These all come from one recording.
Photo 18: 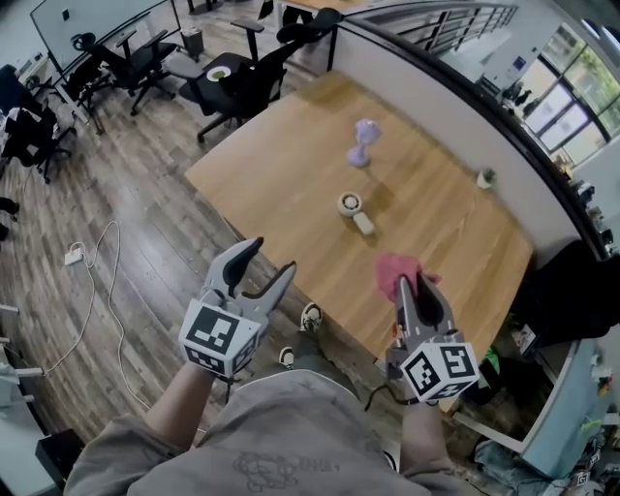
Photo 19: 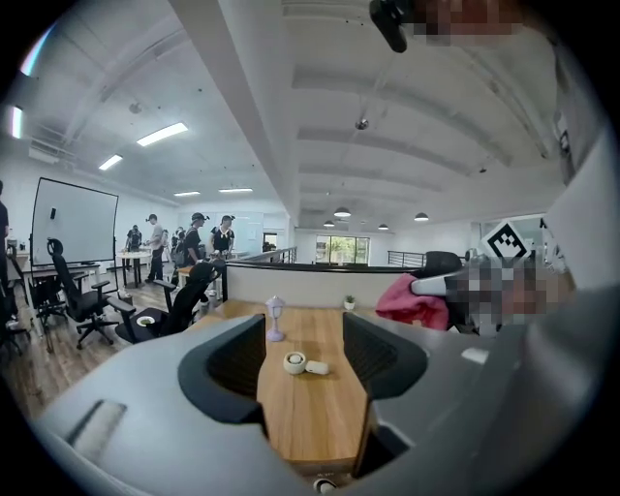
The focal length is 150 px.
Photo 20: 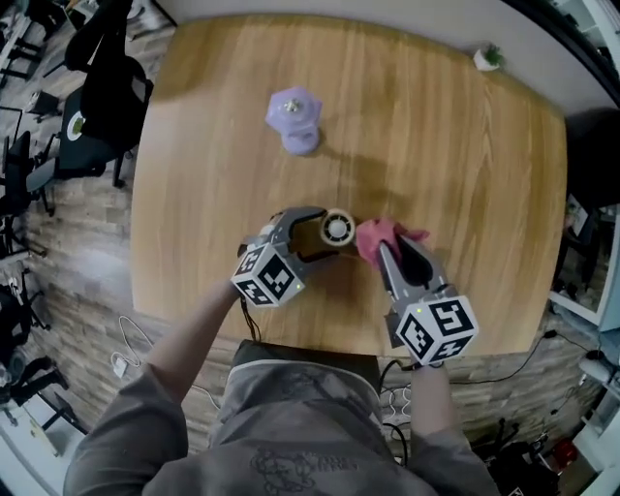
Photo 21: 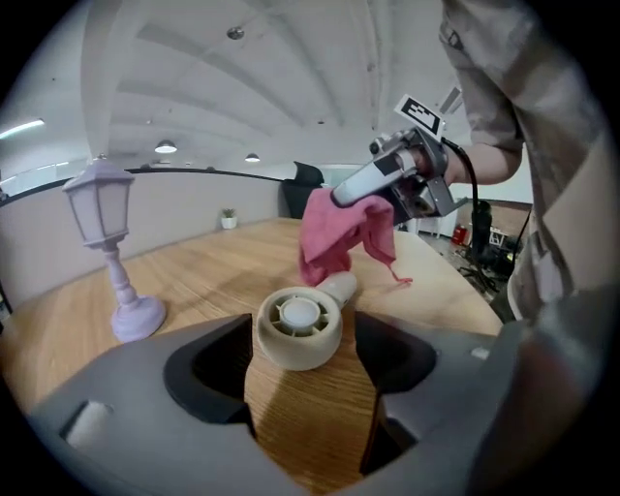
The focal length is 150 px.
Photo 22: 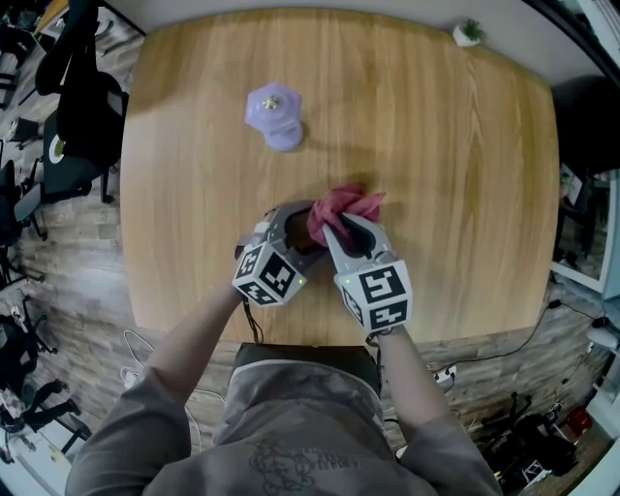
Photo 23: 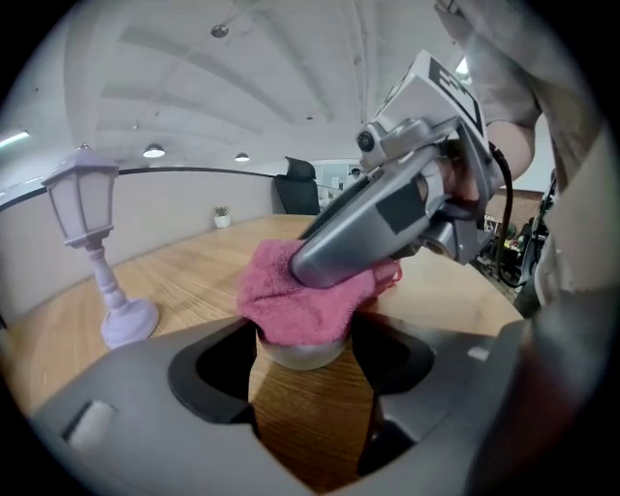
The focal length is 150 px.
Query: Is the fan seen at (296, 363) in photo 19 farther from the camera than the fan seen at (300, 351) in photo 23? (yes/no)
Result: yes
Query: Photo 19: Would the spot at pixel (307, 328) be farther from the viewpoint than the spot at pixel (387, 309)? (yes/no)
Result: yes
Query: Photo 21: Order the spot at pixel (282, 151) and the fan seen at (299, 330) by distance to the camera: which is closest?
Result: fan seen at (299, 330)
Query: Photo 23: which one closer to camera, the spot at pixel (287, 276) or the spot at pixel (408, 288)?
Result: spot at pixel (287, 276)
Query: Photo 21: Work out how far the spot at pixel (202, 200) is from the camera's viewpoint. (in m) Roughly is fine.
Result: 0.48
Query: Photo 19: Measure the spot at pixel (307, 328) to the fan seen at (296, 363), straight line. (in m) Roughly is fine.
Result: 0.28
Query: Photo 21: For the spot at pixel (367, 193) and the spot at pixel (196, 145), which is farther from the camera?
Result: spot at pixel (196, 145)
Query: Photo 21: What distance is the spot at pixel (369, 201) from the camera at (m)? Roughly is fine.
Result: 0.14
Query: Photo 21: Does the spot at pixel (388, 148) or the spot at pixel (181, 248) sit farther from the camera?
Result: spot at pixel (181, 248)
